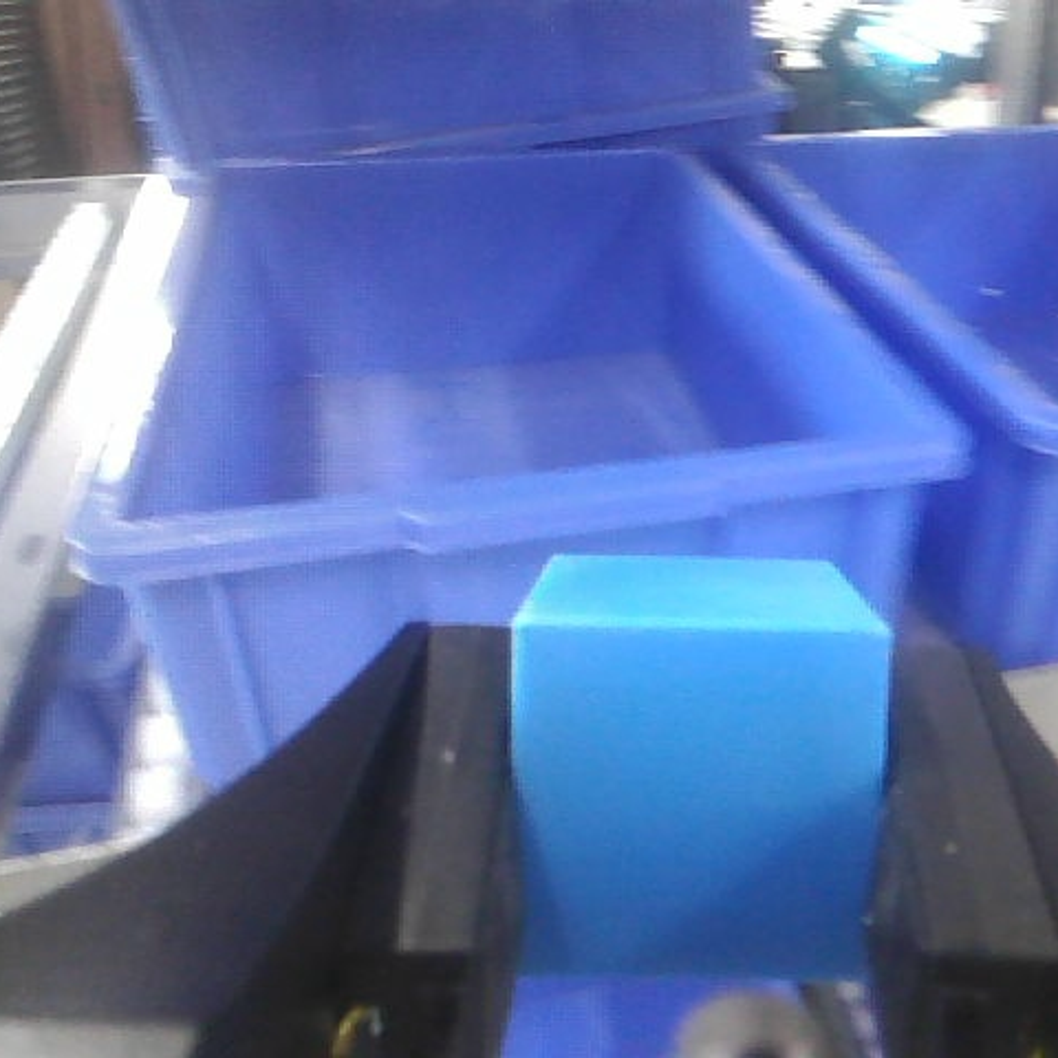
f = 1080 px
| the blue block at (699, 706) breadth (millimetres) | 35 |
